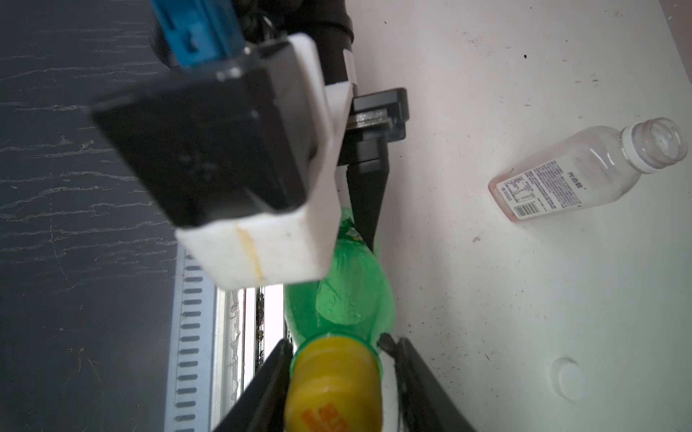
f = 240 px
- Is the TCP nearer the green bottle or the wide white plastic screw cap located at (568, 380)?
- the green bottle
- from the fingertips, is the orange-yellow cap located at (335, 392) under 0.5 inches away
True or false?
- false
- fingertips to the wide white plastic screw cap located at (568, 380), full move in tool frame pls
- 10.7 inches right, then 8.5 inches down, then 4.7 inches forward
